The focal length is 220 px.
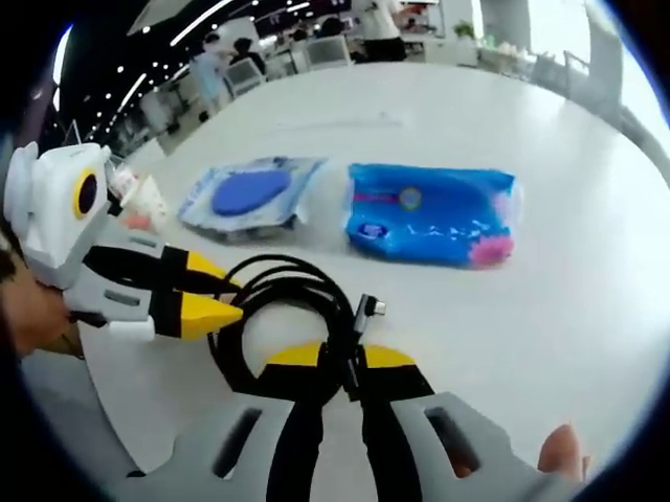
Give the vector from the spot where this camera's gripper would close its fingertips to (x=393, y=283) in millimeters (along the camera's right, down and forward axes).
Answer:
(25, -30, 20)

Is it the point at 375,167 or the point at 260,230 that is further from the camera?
the point at 260,230

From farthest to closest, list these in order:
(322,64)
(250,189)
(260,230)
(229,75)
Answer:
(229,75) → (322,64) → (250,189) → (260,230)

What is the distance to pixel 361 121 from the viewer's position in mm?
300

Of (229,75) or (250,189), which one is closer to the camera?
(250,189)

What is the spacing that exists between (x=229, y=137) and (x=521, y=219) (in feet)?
1.75

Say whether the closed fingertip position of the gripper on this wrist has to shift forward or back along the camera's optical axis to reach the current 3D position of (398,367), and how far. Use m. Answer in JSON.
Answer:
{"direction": "back", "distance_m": 0.051}

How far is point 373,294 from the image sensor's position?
14.7 cm

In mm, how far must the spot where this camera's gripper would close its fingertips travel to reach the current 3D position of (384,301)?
30

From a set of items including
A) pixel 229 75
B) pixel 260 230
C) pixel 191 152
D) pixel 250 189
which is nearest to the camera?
pixel 260 230

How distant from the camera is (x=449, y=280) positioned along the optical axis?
139 mm

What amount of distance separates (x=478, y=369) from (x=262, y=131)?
468mm

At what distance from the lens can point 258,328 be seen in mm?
148

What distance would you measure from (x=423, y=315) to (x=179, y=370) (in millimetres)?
205

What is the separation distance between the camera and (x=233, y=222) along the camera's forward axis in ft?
0.66

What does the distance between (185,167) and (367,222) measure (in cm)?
45.8

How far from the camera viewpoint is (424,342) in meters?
0.12

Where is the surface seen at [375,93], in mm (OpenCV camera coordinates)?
(74, -318, 378)

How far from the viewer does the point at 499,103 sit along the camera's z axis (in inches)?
11.72

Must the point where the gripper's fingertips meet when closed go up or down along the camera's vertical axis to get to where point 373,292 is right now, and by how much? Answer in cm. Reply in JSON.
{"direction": "up", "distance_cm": 2.4}

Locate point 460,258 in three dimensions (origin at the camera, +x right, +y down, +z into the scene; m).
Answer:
(0.085, 0.009, 0.142)

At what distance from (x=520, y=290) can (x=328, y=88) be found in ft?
1.92

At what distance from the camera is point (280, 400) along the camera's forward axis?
5.7 centimetres

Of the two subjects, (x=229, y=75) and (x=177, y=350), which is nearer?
(x=177, y=350)

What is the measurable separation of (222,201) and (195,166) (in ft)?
0.79

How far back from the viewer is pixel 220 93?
2067 mm

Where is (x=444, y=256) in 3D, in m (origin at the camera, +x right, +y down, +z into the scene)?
(0.074, 0.007, 0.145)
